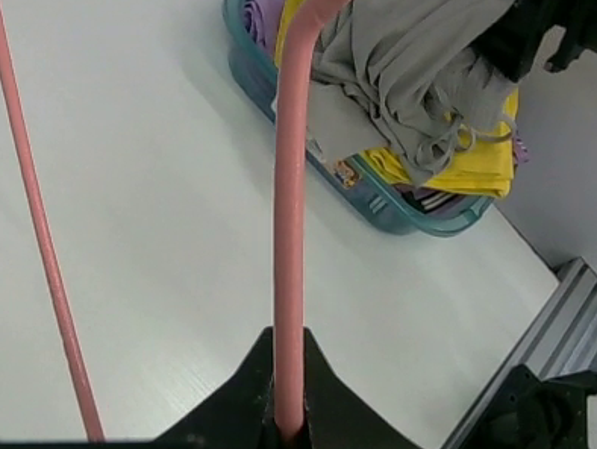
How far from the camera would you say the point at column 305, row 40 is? Approx. 10.2 cm.
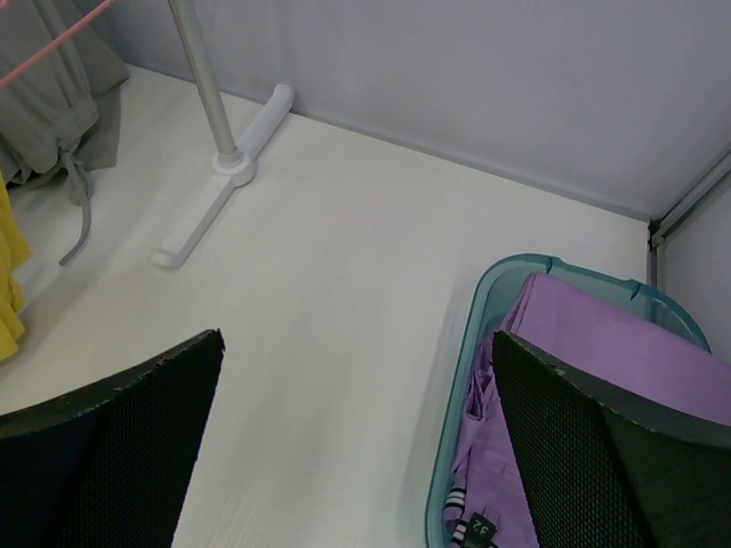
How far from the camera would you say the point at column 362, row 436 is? Approx. 47.2 cm.
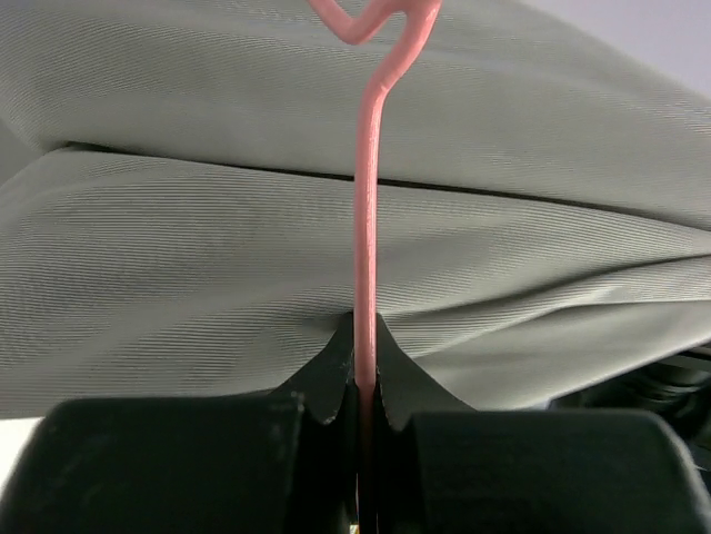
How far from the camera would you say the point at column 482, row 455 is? Approx. 3.1 cm.
